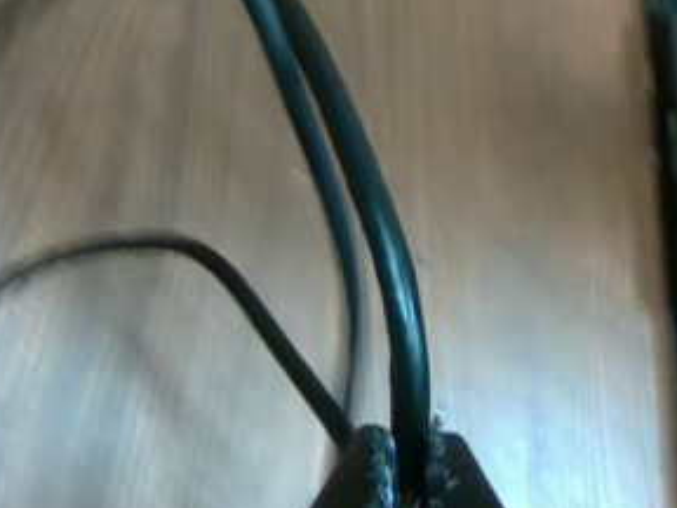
> Which one's further back, the point at (478, 8) or the point at (52, 41)?
The point at (478, 8)
> Is the point at (186, 189) less than 51 centimetres away from where the picture was taken? True or false?
True
> At what distance from the camera does the point at (562, 123) appear? Answer in cm. Round it.
About 44 centimetres
> Looking at this photo, would you say the point at (654, 290) is nearer to the camera than the point at (537, 497)? True or false?
False
> Give me the depth of the point at (614, 229). Answer in cm. Round it.
About 43 centimetres
